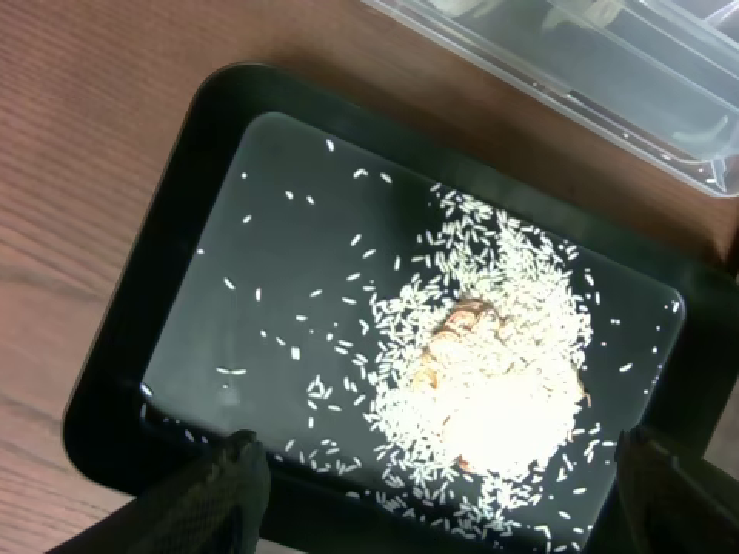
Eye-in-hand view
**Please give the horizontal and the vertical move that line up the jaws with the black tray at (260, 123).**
8.4 centimetres to the left, then 3.4 centimetres up

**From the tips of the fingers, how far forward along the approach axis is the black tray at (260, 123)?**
17.6 centimetres

